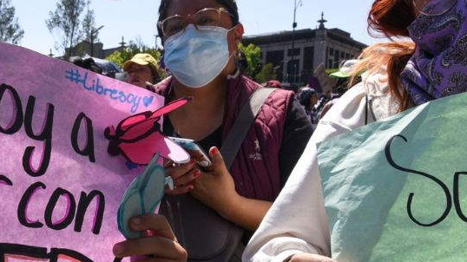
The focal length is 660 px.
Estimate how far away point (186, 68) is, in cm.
128.7
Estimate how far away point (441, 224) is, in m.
0.739
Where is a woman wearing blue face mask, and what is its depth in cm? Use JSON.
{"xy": [223, 202], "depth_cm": 113.0}
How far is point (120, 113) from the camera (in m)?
0.796
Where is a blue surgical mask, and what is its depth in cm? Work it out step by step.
Pixel: (197, 55)
Edge pixels: (170, 71), (229, 30)
Apparent span = √((229 - 170)² + (71 - 30)²) = 72 px
Real span ≈ 14.0 cm
Depth = focal length · real span / apparent span = 660 · 14.0 / 72 = 128.3 cm
